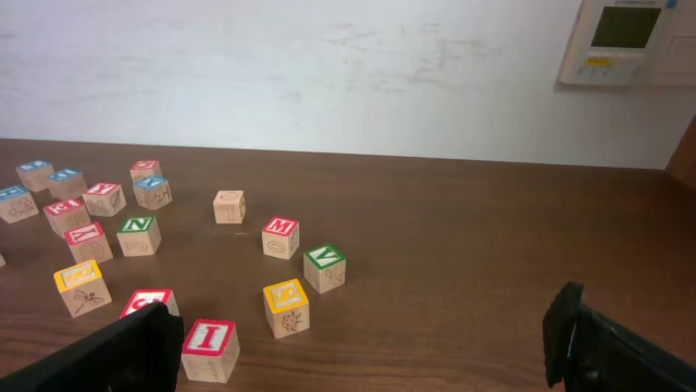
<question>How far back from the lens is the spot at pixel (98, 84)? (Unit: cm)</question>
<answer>~57.4 cm</answer>
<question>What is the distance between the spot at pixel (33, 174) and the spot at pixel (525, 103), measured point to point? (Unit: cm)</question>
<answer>~73.0 cm</answer>
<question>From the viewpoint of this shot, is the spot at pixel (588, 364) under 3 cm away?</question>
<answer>no</answer>
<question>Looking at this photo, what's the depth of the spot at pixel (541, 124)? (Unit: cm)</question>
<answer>~59.3 cm</answer>
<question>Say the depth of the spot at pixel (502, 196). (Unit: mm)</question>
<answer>~515 mm</answer>
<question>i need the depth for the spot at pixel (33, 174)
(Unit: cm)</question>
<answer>~46.4 cm</answer>
